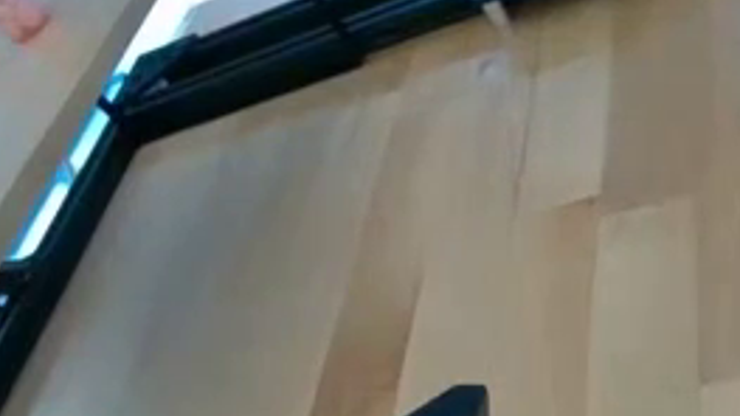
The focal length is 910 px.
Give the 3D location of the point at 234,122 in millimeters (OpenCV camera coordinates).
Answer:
(-89, -59, 681)

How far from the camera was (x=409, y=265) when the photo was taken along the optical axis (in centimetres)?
46.6

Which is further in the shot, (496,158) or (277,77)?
(277,77)

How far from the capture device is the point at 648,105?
0.444m

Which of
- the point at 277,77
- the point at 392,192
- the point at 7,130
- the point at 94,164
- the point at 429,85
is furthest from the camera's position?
the point at 94,164

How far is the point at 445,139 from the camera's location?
1.717 feet

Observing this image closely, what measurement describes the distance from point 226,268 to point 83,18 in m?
0.153

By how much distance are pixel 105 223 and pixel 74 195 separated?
3.0cm

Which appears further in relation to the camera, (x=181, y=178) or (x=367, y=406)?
(x=181, y=178)

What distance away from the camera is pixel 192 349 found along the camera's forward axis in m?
0.522

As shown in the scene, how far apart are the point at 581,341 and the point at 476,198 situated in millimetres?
124

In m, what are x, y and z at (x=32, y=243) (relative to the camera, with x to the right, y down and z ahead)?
(-0.216, 0.025, 0.666)

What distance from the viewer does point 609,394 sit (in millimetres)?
343

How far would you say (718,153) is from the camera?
1.293 ft

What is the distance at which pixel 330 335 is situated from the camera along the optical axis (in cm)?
46.6

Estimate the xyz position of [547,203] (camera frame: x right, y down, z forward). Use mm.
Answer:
(86, -2, 438)

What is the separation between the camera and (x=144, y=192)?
68.6 cm

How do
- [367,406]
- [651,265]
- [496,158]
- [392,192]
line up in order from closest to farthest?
[651,265]
[367,406]
[496,158]
[392,192]

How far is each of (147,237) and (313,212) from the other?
14.3cm

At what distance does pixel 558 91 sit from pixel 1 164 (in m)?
0.265

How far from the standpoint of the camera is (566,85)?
49.3cm

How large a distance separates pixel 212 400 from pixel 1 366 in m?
0.183
